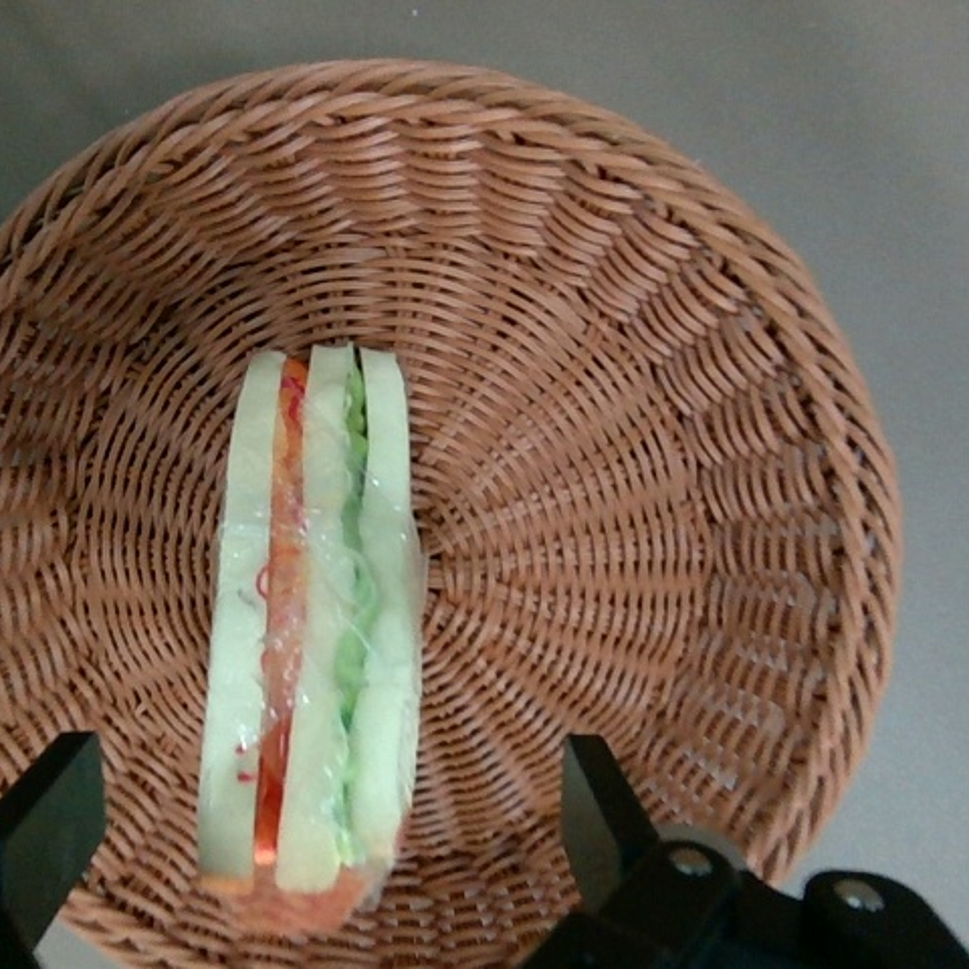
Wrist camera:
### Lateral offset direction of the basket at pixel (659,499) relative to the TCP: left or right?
Easy: right.

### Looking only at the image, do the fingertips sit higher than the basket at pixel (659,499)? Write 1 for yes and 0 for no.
0.

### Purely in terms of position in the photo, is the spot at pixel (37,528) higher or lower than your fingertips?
The spot at pixel (37,528) is higher in the photo.

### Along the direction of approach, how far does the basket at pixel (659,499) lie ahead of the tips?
Estimated 9.9 centimetres.

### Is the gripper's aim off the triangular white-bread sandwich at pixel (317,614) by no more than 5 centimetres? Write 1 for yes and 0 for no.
1

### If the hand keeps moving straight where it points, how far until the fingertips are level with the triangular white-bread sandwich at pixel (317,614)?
Approximately 2.9 centimetres.

